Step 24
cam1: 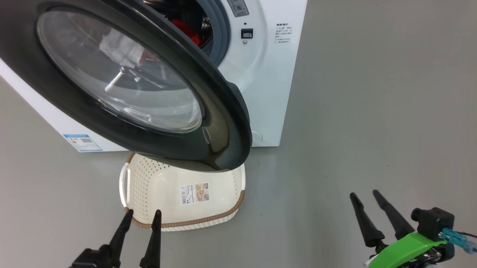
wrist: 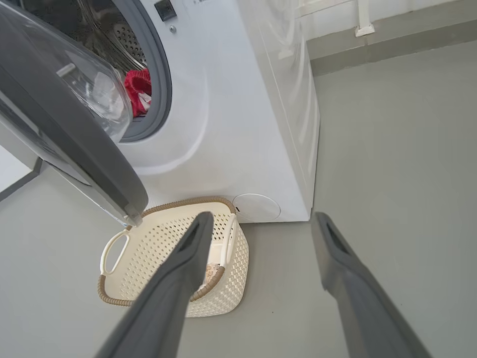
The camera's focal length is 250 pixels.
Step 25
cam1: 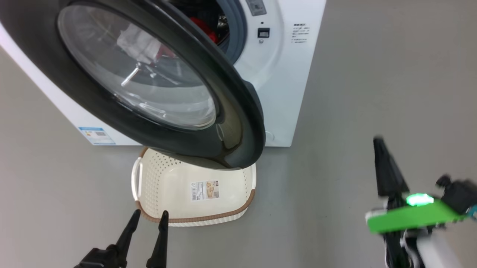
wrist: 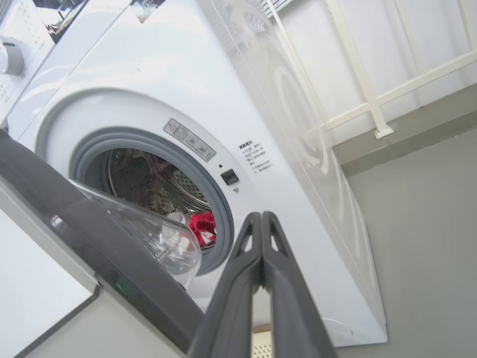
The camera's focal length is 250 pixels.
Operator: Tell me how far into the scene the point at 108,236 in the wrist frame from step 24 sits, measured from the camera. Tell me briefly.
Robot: Close to 81.5 centimeters.
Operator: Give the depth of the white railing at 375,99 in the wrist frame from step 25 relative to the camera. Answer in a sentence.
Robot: The depth is 96.5 centimeters.
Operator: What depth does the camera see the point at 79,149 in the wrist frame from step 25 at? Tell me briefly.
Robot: Looks like 42.2 centimeters.
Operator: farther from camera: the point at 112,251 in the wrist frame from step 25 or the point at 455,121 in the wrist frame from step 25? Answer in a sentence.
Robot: My answer is the point at 455,121 in the wrist frame from step 25.
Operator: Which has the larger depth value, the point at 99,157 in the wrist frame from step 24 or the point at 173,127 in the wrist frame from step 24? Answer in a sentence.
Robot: The point at 173,127 in the wrist frame from step 24 is the more distant one.
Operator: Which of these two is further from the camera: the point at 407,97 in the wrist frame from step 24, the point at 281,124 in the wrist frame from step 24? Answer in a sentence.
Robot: The point at 407,97 in the wrist frame from step 24 is further away.
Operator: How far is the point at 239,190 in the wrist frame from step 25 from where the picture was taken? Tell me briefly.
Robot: Estimated at 38.0 centimeters.
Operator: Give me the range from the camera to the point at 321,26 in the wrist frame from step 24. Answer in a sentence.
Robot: I'd say 98.8 centimeters.
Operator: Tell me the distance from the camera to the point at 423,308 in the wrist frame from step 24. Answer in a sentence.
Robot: The point at 423,308 in the wrist frame from step 24 sits about 35.7 centimeters away.
